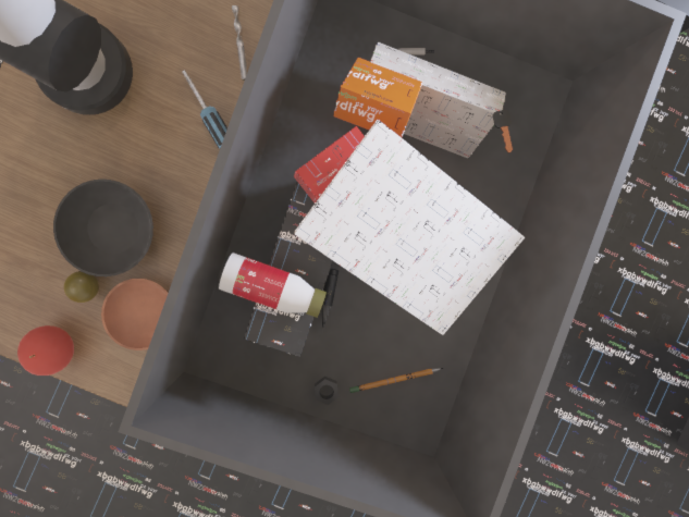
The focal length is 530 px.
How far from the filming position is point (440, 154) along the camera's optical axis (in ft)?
2.492

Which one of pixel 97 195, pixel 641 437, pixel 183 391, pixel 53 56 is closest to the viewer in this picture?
pixel 53 56

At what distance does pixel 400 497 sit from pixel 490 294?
31.6 centimetres

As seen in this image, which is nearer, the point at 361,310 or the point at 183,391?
the point at 183,391

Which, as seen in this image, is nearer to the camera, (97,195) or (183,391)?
(183,391)

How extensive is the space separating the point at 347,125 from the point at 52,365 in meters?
0.505

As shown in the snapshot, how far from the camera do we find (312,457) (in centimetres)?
61.7

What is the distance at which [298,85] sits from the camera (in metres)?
0.744

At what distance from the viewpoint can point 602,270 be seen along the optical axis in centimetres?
152.2

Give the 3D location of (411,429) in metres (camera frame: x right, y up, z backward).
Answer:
(0.098, -0.248, -0.772)

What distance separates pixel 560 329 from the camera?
55.5 cm

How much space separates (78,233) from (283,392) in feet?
1.170

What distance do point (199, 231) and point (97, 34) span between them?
281 mm

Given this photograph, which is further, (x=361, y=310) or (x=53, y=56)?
(x=361, y=310)

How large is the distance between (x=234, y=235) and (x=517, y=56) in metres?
0.473

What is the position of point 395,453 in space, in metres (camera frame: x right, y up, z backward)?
(0.070, -0.268, -0.732)

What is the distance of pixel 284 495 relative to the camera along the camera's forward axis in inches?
58.79

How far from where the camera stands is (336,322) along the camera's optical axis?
760mm

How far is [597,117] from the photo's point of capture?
0.647 meters

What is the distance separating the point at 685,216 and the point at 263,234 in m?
1.347

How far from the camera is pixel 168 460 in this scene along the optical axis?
1471 millimetres

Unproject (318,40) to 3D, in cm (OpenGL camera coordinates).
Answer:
(-3.6, 30.4, -74.4)

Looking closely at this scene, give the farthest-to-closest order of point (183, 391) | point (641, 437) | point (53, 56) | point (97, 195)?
point (641, 437)
point (97, 195)
point (183, 391)
point (53, 56)
